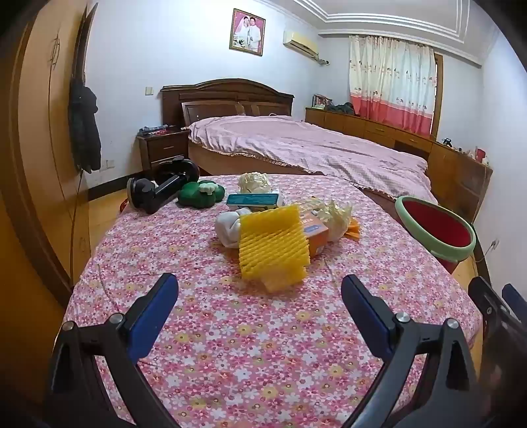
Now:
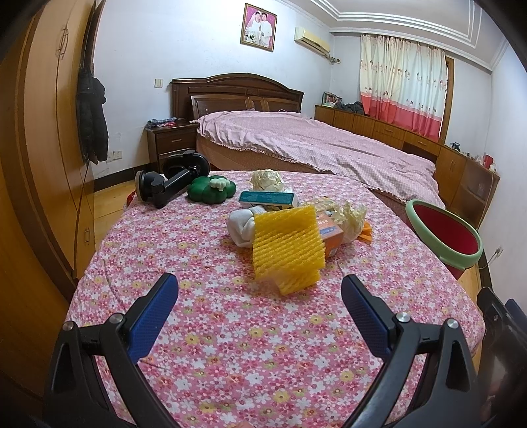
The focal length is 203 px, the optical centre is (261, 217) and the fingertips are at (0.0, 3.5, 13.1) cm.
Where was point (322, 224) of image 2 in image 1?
[307, 222]
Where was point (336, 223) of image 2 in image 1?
[321, 221]
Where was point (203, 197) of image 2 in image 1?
[192, 201]
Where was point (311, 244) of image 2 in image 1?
[295, 242]
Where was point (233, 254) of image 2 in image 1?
[221, 255]
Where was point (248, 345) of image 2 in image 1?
[236, 342]
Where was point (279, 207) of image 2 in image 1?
[264, 208]
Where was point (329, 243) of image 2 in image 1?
[314, 241]
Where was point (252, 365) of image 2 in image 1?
[240, 361]
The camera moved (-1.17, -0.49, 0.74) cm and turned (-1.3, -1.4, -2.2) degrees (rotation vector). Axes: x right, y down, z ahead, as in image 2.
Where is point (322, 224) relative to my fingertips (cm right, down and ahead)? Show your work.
Same point in image 1: (307, 222)
Lens distortion: too large to triangulate
Estimated depth ≈ 25.0 cm
Right of the camera ≈ 7.8 cm
Down from the camera ≈ 0.8 cm
From the fingertips = (right, down, depth) - fingertips = (7.8, 0.8, 25.0) - (0.0, 3.5, 13.1) = (7.8, -2.7, 11.9) cm
Would closing now pinch that exact spot? no
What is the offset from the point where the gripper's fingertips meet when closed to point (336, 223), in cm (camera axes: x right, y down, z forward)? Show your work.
Same point in image 1: (321, 221)
Lens distortion: too large to triangulate
Estimated depth ≈ 26.4 cm
Right of the camera ≈ 10.2 cm
Down from the camera ≈ 0.8 cm
From the fingertips = (right, down, depth) - fingertips = (10.2, 0.8, 26.4) - (0.0, 3.5, 13.1) = (10.2, -2.7, 13.3) cm
Would closing now pinch that exact spot? no
